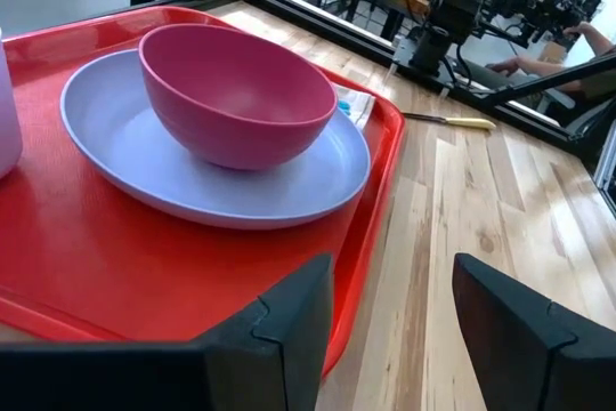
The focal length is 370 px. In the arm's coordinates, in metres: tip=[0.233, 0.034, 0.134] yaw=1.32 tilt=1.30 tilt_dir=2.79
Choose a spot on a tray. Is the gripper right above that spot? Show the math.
Tray: at (118, 273)
Going straight down, the gripper lands: below the image
Offset right in the image ≈ -0.123 m
Offset up in the image ≈ 0.078 m
Image right, in the arm's axes = (cos(yaw), sin(yaw)) = (cos(1.32), sin(1.32)) = (0.248, 0.969)
Image up, in the arm's axes = (-sin(yaw), cos(yaw)) = (-0.969, 0.248)
Move = offset right × image right + offset up × image up = -0.123 × (0.248, 0.969) + 0.078 × (-0.969, 0.248) = (-0.106, -0.100) m
Goal = tip + move = (0.233, 0.034) + (-0.106, -0.100) = (0.127, -0.066) m
Distance to move = √((-0.106)² + (-0.100)²) = 0.146 m
Lined up (within 0.02 m)? 0.146 ≥ 0.02, so no
